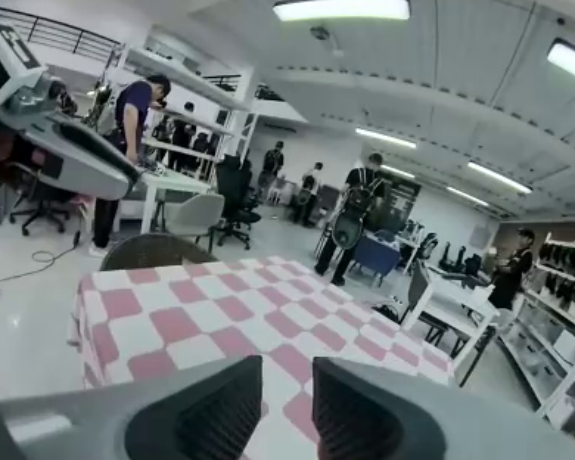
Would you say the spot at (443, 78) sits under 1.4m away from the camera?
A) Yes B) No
B
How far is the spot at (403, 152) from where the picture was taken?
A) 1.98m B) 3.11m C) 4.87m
C
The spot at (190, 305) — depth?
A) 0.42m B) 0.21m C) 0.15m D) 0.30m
A
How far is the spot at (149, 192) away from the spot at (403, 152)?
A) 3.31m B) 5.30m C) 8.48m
B
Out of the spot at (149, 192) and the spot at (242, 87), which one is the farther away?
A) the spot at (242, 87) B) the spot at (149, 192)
A
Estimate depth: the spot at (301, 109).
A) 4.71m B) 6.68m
A
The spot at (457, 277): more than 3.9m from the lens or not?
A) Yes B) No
B
